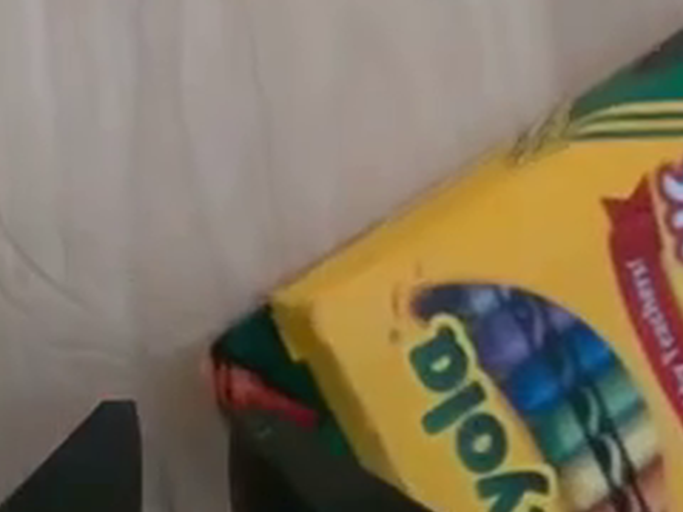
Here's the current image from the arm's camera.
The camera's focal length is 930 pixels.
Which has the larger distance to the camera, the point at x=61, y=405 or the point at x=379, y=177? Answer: The point at x=379, y=177.
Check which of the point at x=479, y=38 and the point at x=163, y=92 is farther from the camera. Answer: The point at x=479, y=38.
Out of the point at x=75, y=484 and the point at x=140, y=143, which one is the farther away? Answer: The point at x=140, y=143.
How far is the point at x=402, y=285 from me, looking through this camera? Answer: 121 mm.
